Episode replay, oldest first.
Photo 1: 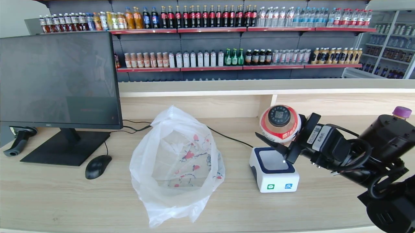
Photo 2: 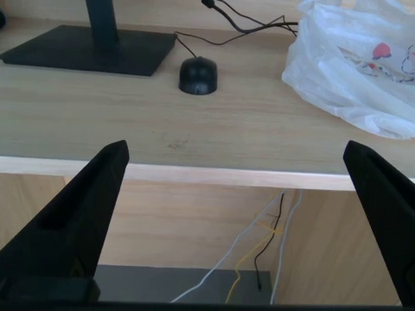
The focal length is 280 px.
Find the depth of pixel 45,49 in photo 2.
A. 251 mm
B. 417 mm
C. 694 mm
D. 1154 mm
B
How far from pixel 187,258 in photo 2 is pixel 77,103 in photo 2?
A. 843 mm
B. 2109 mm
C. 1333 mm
A
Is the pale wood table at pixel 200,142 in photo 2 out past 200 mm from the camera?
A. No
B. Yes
B
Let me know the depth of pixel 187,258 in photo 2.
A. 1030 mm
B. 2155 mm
A
